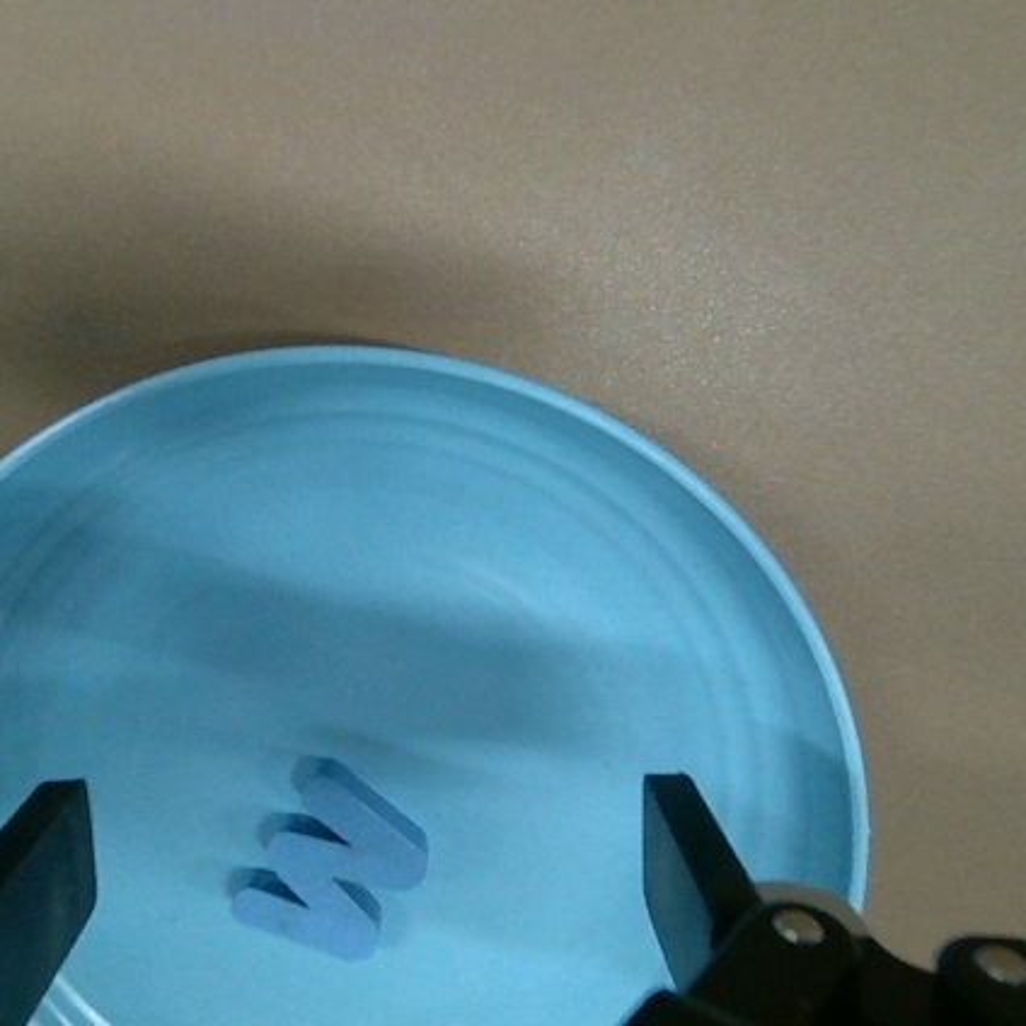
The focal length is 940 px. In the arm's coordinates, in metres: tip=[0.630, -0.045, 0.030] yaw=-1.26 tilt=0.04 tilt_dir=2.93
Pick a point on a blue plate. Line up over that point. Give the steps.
Blue plate: pixel (412, 567)
Going straight down, the gripper lands at: (379, 718)
Error right in the image ≈ 0.007 m
Error up in the image ≈ 0.032 m
Image right, in the arm's axes = (cos(yaw), sin(yaw)) = (cos(-1.26), sin(-1.26)) = (0.306, -0.952)
Image up, in the arm's axes = (-sin(yaw), cos(yaw)) = (0.952, 0.306)
Move = error right × image right + error up × image up = 0.007 × (0.306, -0.952) + 0.032 × (0.952, 0.306) = (0.033, 0.003) m
New position = tip + move = (0.630, -0.045) + (0.033, 0.003) = (0.663, -0.042) m
Distance to move = √(0.033² + 0.003²) = 0.033 m
Lined up already (within 0.02 m)? 0.033 ≥ 0.02, so no
